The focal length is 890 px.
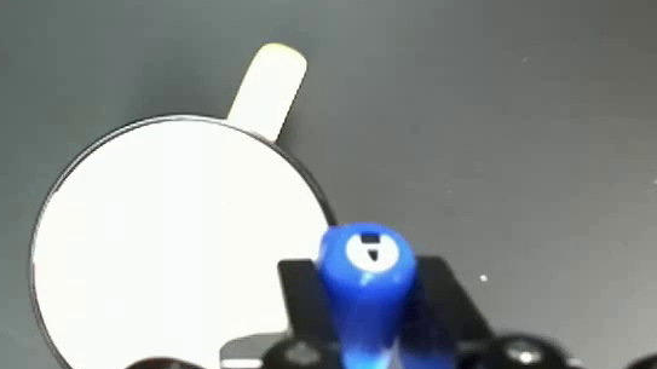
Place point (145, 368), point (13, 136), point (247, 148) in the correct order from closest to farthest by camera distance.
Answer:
point (145, 368)
point (247, 148)
point (13, 136)

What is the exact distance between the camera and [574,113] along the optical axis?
1.176ft

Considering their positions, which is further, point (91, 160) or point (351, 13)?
point (351, 13)

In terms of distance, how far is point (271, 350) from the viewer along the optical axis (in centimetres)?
12.9

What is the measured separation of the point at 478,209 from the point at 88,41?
167mm

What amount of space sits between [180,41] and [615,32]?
0.167 metres

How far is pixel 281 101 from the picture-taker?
28.3 cm

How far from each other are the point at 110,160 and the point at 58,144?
8.9 centimetres

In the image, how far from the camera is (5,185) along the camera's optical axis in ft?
1.136

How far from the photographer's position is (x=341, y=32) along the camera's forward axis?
353mm

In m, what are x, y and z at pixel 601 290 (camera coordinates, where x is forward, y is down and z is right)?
(0.360, 0.042, 0.104)

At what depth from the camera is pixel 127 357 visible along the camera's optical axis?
266 mm

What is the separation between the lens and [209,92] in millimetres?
350

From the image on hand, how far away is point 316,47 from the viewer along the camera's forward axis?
0.353m

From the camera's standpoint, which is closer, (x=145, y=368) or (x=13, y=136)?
(x=145, y=368)

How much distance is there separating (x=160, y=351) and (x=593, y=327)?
180mm

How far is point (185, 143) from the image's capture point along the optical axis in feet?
0.872

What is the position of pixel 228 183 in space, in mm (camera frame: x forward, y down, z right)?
(265, 0, -30)

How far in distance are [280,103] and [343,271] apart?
0.131 meters

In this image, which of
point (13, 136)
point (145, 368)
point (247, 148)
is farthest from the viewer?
point (13, 136)

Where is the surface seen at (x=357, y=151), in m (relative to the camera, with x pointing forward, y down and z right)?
(0.354, -0.013, 0.011)

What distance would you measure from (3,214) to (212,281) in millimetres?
127

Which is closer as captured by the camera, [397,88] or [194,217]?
[194,217]
